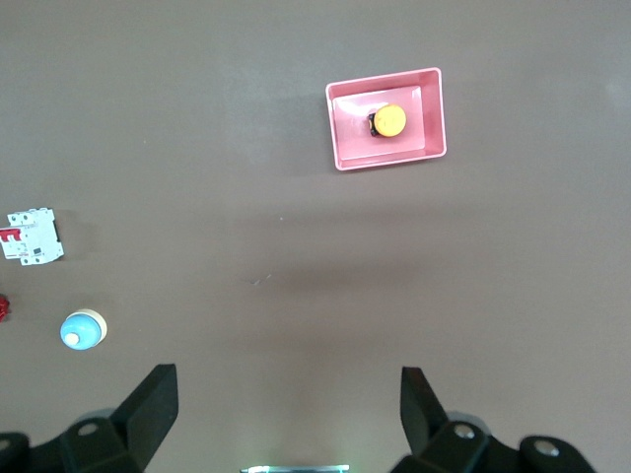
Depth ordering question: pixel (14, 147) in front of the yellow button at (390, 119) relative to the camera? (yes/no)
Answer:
no
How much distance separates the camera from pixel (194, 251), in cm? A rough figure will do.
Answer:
60 centimetres
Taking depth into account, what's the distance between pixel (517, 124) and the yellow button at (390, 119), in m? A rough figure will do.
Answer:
0.22 metres
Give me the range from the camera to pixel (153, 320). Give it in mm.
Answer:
622 millimetres
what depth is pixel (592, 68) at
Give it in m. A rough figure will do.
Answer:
0.53 metres
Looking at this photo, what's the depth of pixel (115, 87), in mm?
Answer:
543 millimetres
